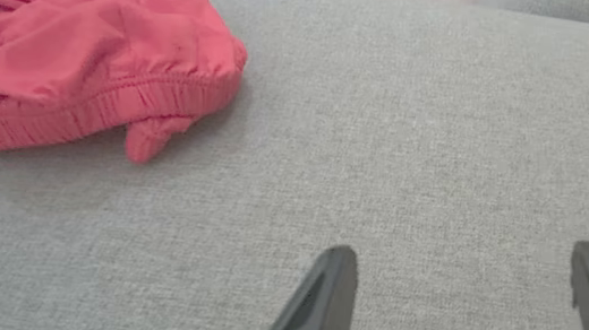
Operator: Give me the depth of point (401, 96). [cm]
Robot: 30.1 cm
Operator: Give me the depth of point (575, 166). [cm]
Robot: 24.4 cm
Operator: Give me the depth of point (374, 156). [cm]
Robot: 26.0 cm
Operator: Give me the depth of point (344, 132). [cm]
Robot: 27.7 cm
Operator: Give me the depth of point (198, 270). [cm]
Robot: 21.8 cm
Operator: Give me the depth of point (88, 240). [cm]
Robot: 23.5 cm
